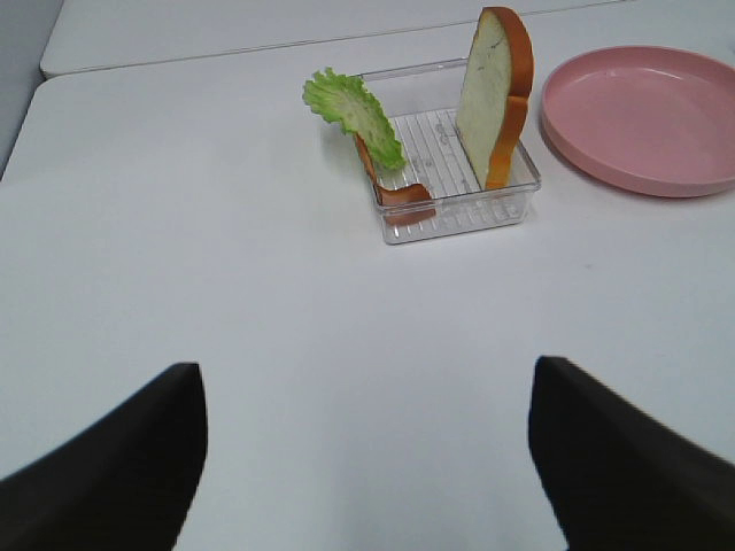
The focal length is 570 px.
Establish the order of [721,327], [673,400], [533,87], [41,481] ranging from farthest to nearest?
1. [533,87]
2. [721,327]
3. [673,400]
4. [41,481]

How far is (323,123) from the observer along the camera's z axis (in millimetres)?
589

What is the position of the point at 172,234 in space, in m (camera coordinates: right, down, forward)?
(-0.167, -0.014, 0.495)

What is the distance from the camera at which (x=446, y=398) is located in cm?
38.4

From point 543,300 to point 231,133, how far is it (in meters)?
0.350

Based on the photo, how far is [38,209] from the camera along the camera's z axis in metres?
0.522

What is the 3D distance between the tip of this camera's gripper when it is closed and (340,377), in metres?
0.283

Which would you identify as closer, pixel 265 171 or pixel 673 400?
pixel 673 400

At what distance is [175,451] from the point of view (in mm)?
102

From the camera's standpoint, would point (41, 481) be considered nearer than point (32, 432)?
Yes

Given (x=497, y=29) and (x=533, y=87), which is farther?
(x=533, y=87)

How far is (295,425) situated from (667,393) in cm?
24.8

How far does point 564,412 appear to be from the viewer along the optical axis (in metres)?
0.103

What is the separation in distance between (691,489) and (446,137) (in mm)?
515

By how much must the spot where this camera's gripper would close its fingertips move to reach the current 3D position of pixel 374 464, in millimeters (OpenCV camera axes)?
(6, 103, 236)

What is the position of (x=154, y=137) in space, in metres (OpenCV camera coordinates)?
(-0.216, -0.116, 0.585)

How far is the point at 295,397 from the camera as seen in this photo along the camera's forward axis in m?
0.389

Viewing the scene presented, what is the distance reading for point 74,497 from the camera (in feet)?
0.232

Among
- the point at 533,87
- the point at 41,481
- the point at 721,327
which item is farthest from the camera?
the point at 533,87

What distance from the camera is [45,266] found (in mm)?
476

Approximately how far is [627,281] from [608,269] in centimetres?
1.7

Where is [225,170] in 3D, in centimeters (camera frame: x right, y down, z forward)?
(-13.5, -7.7, 54.7)

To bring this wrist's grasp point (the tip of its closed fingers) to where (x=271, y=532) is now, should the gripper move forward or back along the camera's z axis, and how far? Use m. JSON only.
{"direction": "forward", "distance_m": 0.213}

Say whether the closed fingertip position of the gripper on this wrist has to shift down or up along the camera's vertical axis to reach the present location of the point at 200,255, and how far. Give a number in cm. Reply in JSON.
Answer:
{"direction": "up", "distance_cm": 2.8}

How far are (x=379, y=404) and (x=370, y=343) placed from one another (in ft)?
0.158

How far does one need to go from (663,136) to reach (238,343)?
0.436 metres

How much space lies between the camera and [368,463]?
0.358 metres
